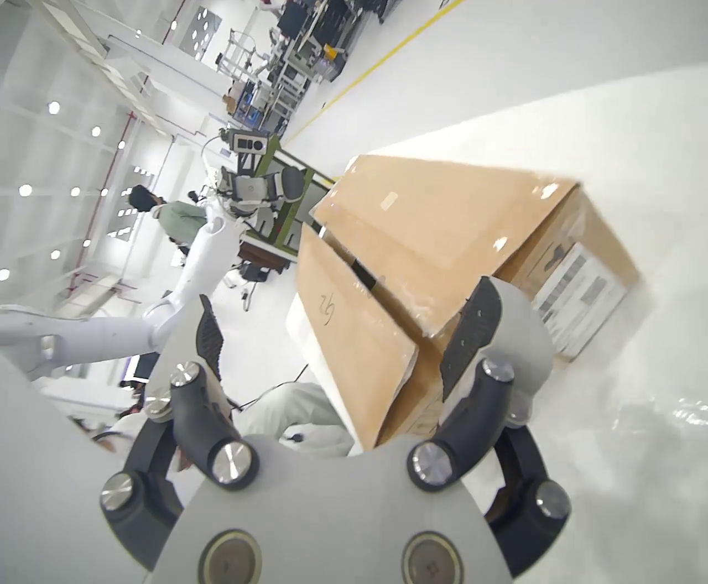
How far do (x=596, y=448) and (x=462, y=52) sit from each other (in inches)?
84.24

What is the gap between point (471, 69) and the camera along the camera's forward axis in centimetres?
142.9

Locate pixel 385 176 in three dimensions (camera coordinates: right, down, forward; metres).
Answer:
(0.047, -0.121, 0.304)

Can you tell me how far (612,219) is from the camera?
0.242 meters

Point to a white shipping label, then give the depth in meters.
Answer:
(586, 293), 0.187 meters

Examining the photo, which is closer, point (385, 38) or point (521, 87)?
point (521, 87)

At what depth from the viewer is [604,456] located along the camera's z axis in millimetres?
197

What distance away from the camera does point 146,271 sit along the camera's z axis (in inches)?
216.65

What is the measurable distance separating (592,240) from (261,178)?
0.465 metres

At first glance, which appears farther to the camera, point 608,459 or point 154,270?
point 154,270

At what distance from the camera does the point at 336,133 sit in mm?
2960

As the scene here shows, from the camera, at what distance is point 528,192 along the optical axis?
0.159 metres

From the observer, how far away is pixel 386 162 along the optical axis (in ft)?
1.047

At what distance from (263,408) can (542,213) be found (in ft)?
3.489

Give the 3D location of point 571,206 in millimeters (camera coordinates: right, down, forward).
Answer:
(132, -44, 145)

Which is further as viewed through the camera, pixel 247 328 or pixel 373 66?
pixel 247 328

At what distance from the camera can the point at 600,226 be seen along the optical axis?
16.2cm

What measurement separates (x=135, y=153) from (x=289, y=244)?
6.169 meters
